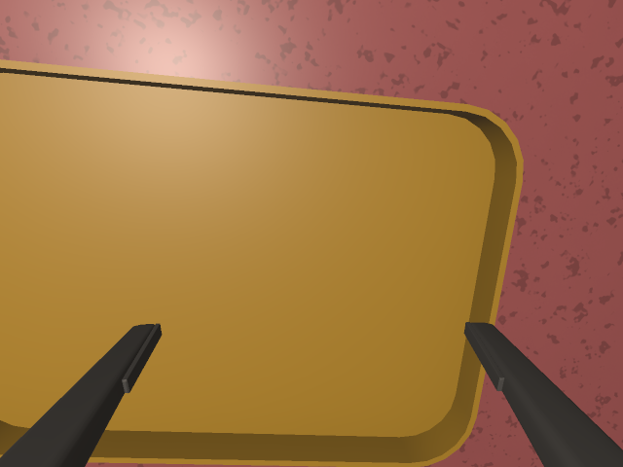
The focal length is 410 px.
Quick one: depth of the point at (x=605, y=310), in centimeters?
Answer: Close to 21.7 cm.
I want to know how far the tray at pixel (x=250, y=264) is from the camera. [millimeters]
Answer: About 195 mm from the camera.
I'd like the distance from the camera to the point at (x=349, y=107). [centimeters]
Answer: Close to 18.2 cm.
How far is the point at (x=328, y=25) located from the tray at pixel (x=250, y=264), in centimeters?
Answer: Around 11.1 cm.
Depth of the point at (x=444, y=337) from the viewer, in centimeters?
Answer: Depth: 21.1 cm.
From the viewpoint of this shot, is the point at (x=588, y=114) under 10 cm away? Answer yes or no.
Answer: No.
